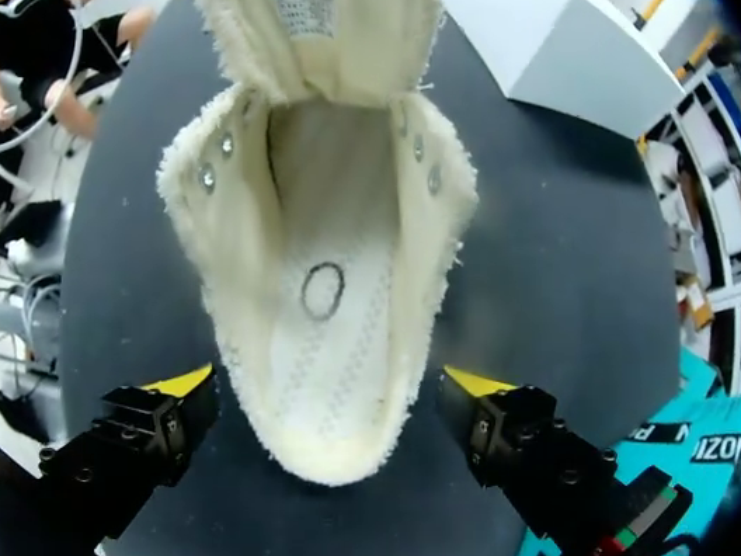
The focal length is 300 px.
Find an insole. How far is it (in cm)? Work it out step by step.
Pixel: (331, 150)
Opposite edges: (281, 270), (392, 273)
Size in pixels = sqrt((392 - 281)^2 + (273 - 270)^2) = 111 px
Real size ≈ 6.1 cm
Distance = focal length * real size / size in pixels = 300 * 6.1 / 111 = 16.5 cm
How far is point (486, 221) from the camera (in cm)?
18.3
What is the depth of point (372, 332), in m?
0.153
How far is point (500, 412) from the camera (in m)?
0.063
